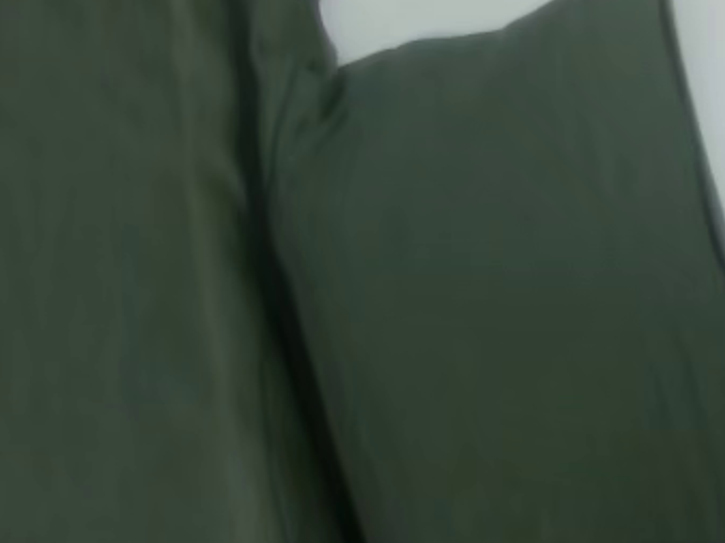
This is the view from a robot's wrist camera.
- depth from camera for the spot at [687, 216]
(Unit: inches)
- It's about 9.4 inches away.
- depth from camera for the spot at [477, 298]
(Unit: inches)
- It's about 10.4 inches away.
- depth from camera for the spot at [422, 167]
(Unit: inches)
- It's about 11.0 inches away.
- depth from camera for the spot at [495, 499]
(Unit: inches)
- It's about 10.0 inches away.
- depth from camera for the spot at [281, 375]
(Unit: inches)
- It's about 11.1 inches away.
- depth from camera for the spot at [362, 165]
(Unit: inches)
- It's about 11.4 inches away.
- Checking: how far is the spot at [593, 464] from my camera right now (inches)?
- About 9.6 inches from the camera.
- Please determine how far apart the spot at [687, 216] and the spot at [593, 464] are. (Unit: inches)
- Somewhere around 2.0 inches.
